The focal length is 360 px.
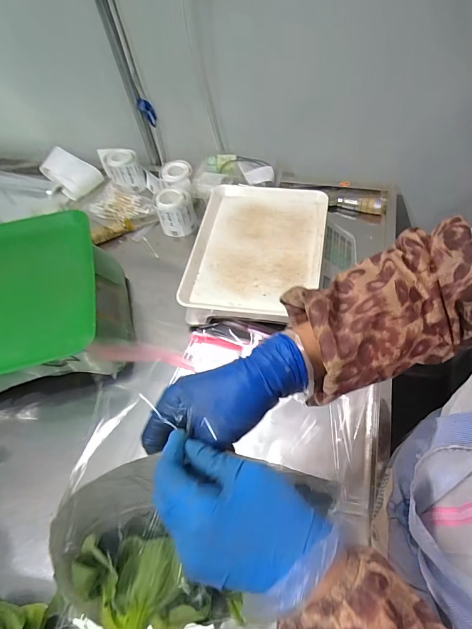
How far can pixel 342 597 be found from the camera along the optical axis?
16.3cm

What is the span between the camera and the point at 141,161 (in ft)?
3.013

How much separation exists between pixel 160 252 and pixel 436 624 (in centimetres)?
72.0

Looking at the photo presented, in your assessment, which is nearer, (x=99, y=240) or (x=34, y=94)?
(x=99, y=240)

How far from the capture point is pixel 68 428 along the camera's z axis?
56.1 cm

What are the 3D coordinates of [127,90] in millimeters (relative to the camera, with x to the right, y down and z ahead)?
(-190, -402, 793)

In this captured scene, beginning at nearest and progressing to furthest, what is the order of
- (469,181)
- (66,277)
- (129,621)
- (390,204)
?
1. (129,621)
2. (66,277)
3. (469,181)
4. (390,204)

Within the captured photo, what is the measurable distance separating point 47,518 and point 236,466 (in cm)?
41.1

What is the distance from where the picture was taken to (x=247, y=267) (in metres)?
0.600

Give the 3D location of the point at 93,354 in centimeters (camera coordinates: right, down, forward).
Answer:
(-20.5, 6.8, 56.2)

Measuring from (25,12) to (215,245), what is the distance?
505 millimetres

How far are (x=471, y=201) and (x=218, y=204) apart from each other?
21.04 inches

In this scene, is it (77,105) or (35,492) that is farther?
(77,105)

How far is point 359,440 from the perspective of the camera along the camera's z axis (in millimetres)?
485

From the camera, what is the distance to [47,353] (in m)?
0.514

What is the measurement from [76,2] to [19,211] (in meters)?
0.376

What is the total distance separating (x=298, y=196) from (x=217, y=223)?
155 mm

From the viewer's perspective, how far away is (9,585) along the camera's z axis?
435 mm

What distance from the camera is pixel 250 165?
77.9 cm

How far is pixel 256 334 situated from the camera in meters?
0.590

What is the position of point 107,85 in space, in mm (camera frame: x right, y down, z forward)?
(-227, -412, 800)

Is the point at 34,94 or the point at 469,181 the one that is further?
the point at 34,94

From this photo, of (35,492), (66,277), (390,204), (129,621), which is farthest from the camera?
(390,204)
